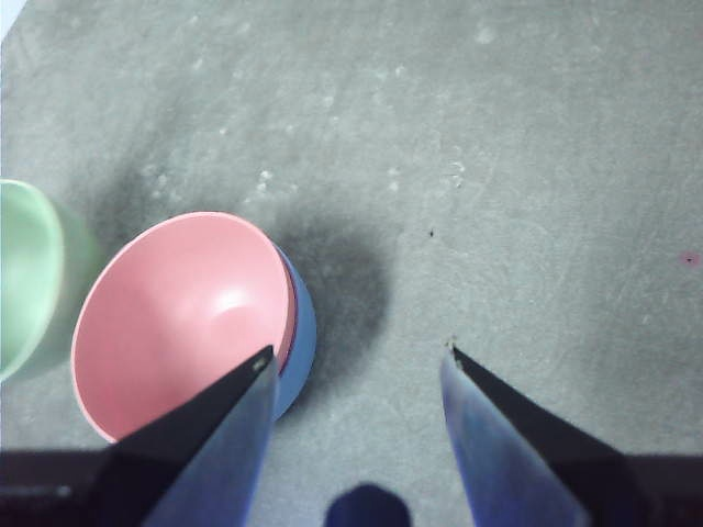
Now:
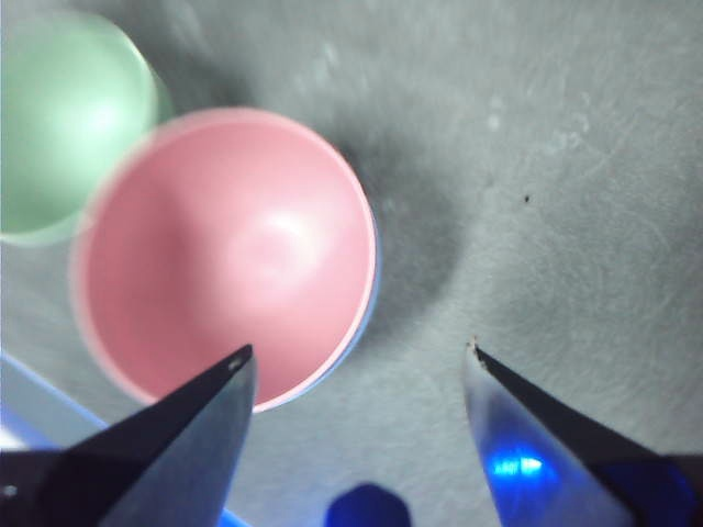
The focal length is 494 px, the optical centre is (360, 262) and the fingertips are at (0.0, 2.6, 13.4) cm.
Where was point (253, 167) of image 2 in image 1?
[204, 259]
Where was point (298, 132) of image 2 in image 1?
[227, 220]
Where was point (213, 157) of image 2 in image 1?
[170, 255]
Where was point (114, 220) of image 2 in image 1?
[96, 321]
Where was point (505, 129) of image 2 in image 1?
[403, 188]
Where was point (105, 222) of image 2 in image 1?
[89, 323]
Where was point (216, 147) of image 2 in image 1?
[170, 245]
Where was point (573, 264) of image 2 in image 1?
[479, 272]
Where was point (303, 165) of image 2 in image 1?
[235, 245]
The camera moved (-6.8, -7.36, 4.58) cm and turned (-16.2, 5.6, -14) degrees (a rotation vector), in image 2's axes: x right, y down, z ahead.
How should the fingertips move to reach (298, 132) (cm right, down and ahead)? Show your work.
In image 1: (227, 220)
Lens distortion: small
Without the rotation = (227, 220) rotated by (16.2, -5.6, 14) degrees = (195, 27)
Shift in y = 27 − 132 = -105 px
Pixels from centre = 27 − 262 = -235 px
Depth = (focal length × move down − pixels from centre × move ahead) ÷ shift = (494 × (-7.36) − (-235) × 4.58) ÷ (-105) = (-3635.84 − (-1076.3)) ÷ (-105) = -2559.54 ÷ (-105) = 24.4 cm
Right of the camera = (x − centre x) × depth ÷ focal length = (298 − 360) × 24.4 ÷ 494 = -3.1 cm
Down from the camera = (y − centre y) × depth ÷ focal length = (132 − 262) × 24.4 ÷ 494 = -6.4 cm
Offset = (right, down, depth) − fingertips = (-3.1, -6.4, 24.4) − (0.0, 2.6, 13.4) = (-3.1, -9.0, 11.0) cm
Would the fingertips close on that exact spot? no
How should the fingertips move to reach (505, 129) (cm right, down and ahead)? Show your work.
In image 1: (403, 188)
Lens distortion: small
Without the rotation = (403, 188) rotated by (16.2, -5.6, 14) degrees = (392, 45)
Shift in x = 392 − 505 = -113 px
Pixels from centre = 392 − 360 = 32 px
Depth = (focal length × move right − pixels from centre × move ahead) ÷ shift = (494 × (-6.8) − 32 × 4.58) ÷ (-113) = (-3359.2 − 146.56) ÷ (-113) = -3505.76 ÷ (-113) = 31.0 cm
Right of the camera = (x − centre x) × depth ÷ focal length = (505 − 360) × 31.0 ÷ 494 = 9.1 cm
Down from the camera = (y − centre y) × depth ÷ focal length = (129 − 262) × 31.0 ÷ 494 = -8.3 cm
Offset = (right, down, depth) − fingertips = (9.1, -8.3, 31.0) − (0.0, 2.6, 13.4) = (9.1, -10.9, 17.6) cm
Would the fingertips close on that exact spot? no
